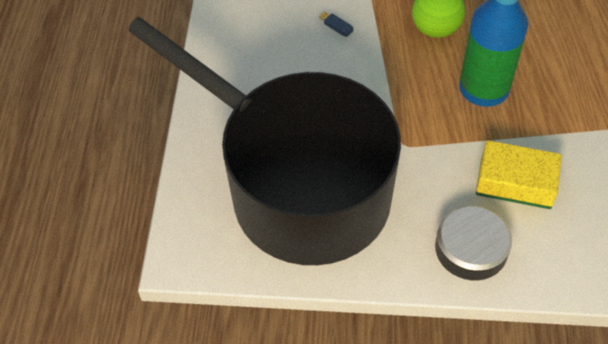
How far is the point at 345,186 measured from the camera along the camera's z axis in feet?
3.595

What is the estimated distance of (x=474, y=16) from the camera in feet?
3.544

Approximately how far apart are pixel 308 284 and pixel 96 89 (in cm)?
114.3

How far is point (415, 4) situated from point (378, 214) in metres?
0.343

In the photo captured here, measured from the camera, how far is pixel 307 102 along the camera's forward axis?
1.096 m

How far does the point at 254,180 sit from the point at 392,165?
0.174 metres

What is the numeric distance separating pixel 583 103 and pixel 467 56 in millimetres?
175

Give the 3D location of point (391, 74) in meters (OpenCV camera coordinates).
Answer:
(0.117, -0.130, 1.199)

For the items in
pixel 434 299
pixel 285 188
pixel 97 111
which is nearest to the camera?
pixel 434 299

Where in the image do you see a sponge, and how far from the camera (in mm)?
[519, 174], 1062 mm

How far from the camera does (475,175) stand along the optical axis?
1.107m

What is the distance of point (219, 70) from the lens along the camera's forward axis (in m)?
1.208

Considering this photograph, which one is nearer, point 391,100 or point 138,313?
point 391,100

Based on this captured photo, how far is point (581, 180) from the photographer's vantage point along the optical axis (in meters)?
1.100

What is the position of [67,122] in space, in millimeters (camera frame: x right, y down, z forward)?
(-520, -108, 1967)

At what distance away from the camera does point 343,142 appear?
1.133m

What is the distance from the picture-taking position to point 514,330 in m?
1.677

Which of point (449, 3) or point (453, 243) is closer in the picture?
point (453, 243)

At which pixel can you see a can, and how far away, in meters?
(473,243), 1.013 meters
